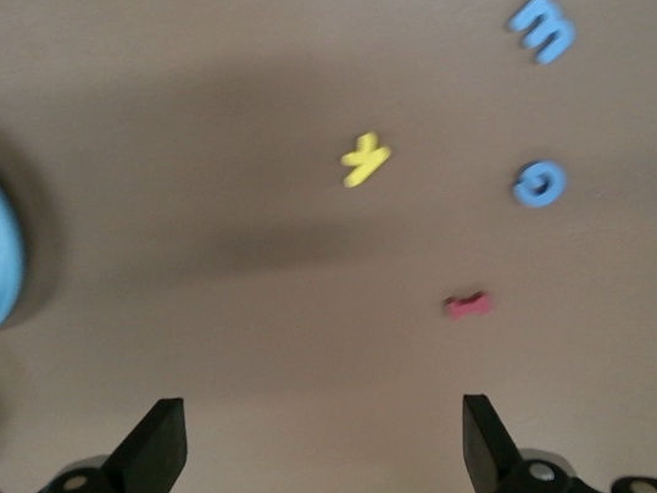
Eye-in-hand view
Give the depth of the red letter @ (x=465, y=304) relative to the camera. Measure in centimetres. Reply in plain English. The z-distance from the camera to the red letter @ (x=465, y=304) is 36.6 cm.
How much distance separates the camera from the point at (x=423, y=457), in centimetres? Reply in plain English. Along the camera's viewing axis, the point at (x=423, y=457) is 44.6 cm out.
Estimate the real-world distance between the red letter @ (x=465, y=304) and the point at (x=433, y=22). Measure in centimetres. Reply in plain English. As the crow flies, the red letter @ (x=465, y=304) to the point at (x=433, y=22) is 20.6 cm.
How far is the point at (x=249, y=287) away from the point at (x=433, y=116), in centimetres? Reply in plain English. From the point at (x=249, y=287) to the point at (x=433, y=116) it is 18.8 cm.
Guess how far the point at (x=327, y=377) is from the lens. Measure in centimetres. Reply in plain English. Relative to the camera, the point at (x=327, y=377) sits at a depth of 40.9 cm.
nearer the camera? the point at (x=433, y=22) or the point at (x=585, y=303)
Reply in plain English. Comparing the point at (x=433, y=22) and the point at (x=585, y=303), the smaller distance from the camera belongs to the point at (x=433, y=22).
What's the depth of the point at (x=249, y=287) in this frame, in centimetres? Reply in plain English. The point at (x=249, y=287) is at a depth of 37.3 cm.
